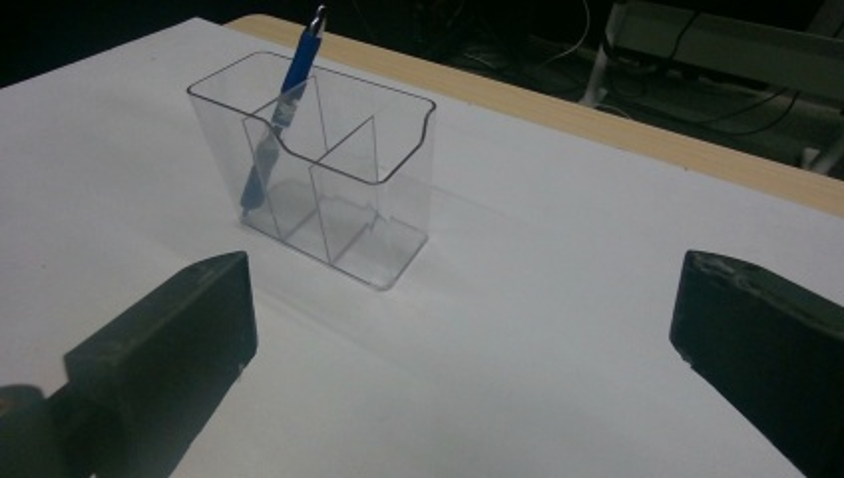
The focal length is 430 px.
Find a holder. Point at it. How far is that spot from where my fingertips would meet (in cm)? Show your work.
Where the fingertips would meet: pixel (455, 263), depth ≈ 11.2 cm
Holder: pixel (385, 190), depth ≈ 21.1 cm
Ahead = object depth - fingertip depth = 21.1 - 11.2 = 9.9 cm
Right of the fingertips ≈ -2.6 cm
Down from the fingertips ≈ -3.0 cm
Straight-line distance = √(ahead² + right² + down²) = √(9.9² + (-2.6)² + (-3.0)²) = 10.7 cm
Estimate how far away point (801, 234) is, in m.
0.309
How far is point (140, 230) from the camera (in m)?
0.302
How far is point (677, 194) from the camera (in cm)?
33.8
